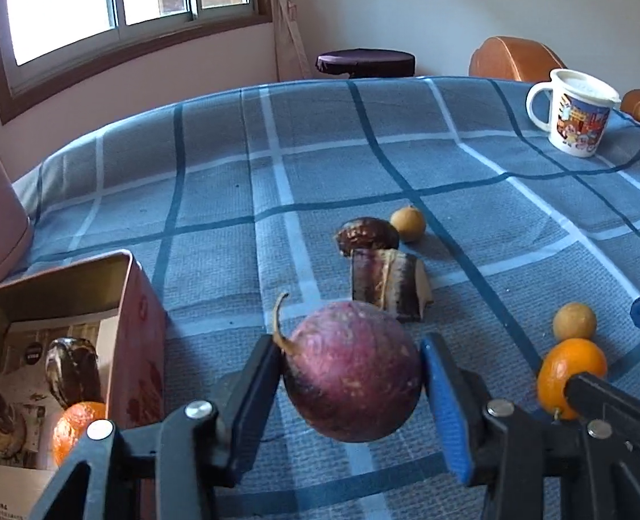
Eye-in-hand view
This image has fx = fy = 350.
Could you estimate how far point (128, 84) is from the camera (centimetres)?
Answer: 108.2 cm
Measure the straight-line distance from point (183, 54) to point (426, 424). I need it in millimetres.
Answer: 1696 mm
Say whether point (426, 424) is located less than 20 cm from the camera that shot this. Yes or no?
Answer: Yes
